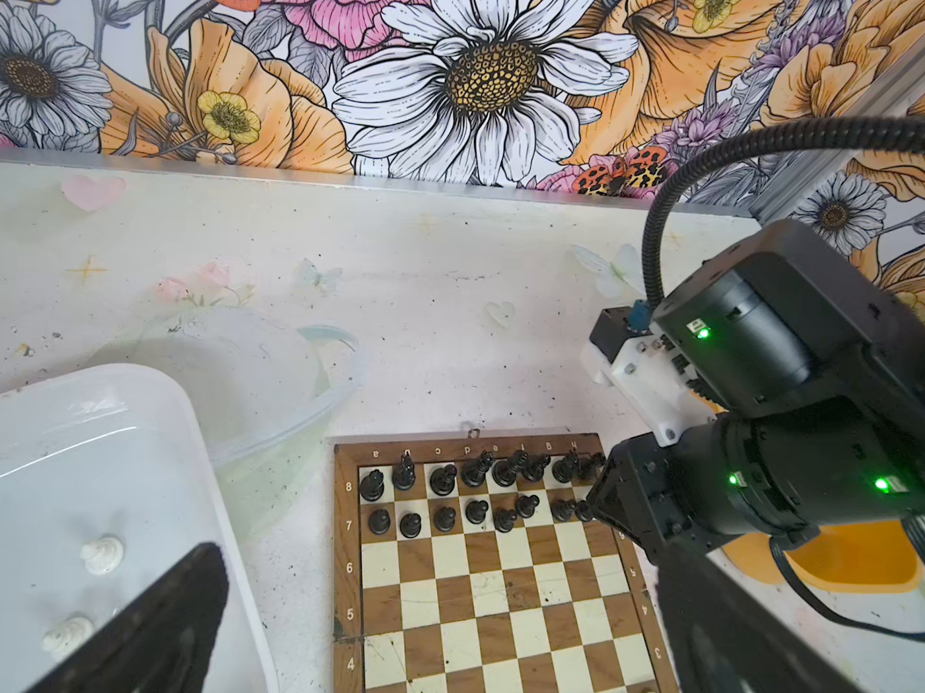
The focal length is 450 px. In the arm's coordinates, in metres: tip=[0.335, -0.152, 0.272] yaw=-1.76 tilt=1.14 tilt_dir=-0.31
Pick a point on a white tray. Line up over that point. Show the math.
White tray: at (32, 428)
Where the gripper would land: (343, 648)
Offset right in the picture: about -0.212 m
Offset up in the picture: about 0.107 m
Picture right, in the arm's axes = (cos(yaw), sin(yaw)) = (cos(-1.76), sin(-1.76)) = (-0.188, -0.982)
Picture up, in the arm's axes = (-sin(yaw), cos(yaw)) = (0.982, -0.188)
Move = offset right * picture right + offset up * picture up = -0.212 * (-0.188, -0.982) + 0.107 * (0.982, -0.188) = (0.145, 0.188) m
Target = tip + move = (0.335, -0.152) + (0.145, 0.188) = (0.480, 0.036) m
Length of the move = sqrt(0.145^2 + 0.188^2) = 0.237 m
Lined up before the move (within 0.02 m)? 0.237 >= 0.02, so no
